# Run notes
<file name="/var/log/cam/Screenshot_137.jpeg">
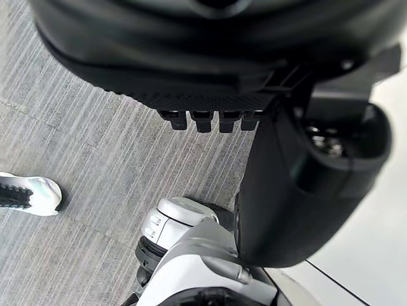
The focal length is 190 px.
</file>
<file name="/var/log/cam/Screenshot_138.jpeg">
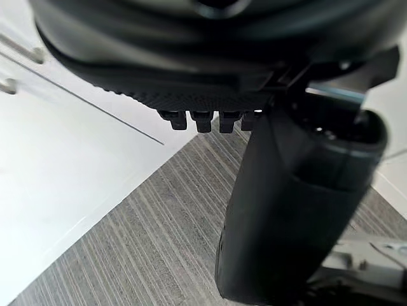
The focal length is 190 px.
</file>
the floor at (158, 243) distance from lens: 26.5 inches
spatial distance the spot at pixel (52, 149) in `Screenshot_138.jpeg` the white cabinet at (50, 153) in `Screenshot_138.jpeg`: 0.6 inches
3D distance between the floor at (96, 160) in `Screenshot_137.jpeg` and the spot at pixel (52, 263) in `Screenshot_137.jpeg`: 13.7 inches
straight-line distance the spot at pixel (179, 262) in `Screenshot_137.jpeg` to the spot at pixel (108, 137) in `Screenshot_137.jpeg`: 25.0 inches
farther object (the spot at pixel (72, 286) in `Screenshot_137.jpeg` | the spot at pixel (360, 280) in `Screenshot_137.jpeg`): The spot at pixel (72, 286) in `Screenshot_137.jpeg`
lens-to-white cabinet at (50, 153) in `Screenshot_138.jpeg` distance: 15.8 inches
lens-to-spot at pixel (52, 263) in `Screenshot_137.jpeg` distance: 23.3 inches
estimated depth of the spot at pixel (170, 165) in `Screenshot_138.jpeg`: 28.0 inches
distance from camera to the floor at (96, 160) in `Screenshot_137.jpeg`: 24.6 inches
